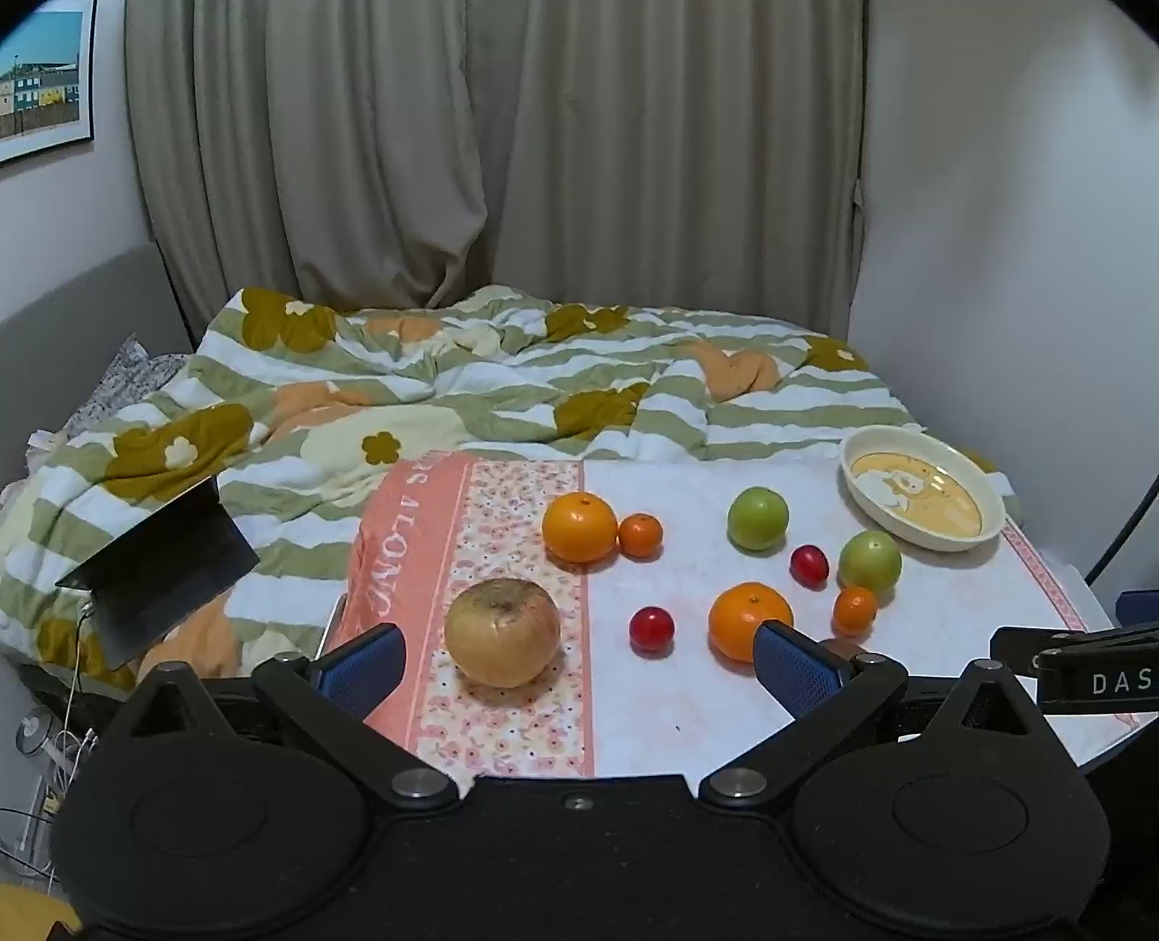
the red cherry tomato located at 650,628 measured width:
3.0 centimetres
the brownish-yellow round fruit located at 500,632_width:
7.0 centimetres
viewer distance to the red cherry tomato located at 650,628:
35.2 centimetres
